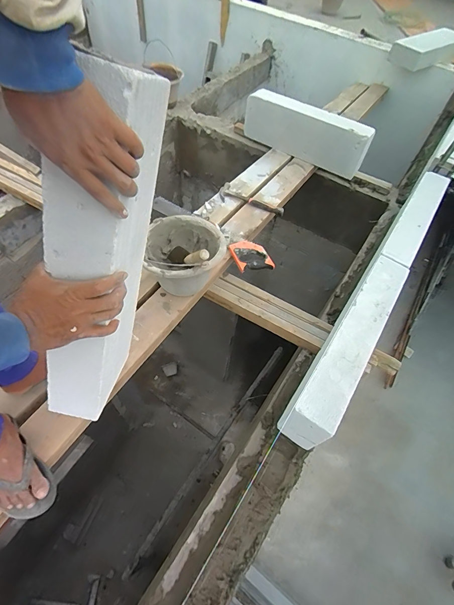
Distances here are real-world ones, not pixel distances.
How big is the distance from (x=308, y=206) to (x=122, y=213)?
5.142 feet

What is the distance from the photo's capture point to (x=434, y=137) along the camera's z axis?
1.891m

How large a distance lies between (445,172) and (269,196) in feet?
2.377

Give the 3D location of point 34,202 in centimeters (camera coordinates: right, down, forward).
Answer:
(-78.2, -40.8, 129.1)

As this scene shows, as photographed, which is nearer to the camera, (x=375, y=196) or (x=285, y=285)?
(x=375, y=196)

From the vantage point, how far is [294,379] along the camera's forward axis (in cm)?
95.7

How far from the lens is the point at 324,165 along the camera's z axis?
144.5cm

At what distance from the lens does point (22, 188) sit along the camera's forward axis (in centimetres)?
129.2

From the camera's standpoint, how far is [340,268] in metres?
1.908

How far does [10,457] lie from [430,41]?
116.86 inches

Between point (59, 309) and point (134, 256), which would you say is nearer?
point (59, 309)

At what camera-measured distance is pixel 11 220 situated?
1287 mm

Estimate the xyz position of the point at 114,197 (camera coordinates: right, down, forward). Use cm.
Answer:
(-13.8, -12.9, 38.9)

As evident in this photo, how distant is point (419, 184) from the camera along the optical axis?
1269mm

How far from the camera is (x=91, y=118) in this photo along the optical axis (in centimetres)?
32.7

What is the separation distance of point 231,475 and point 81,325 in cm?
60.3

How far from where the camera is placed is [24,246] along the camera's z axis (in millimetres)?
1422

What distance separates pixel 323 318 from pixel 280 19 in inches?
85.58

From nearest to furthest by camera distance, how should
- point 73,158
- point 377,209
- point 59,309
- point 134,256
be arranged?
point 73,158, point 59,309, point 134,256, point 377,209

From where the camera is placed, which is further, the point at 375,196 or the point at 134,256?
the point at 375,196

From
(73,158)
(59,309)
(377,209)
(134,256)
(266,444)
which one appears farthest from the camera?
(377,209)

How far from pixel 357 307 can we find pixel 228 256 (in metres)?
0.467

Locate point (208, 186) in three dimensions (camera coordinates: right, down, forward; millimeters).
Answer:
(-118, -747, 2048)
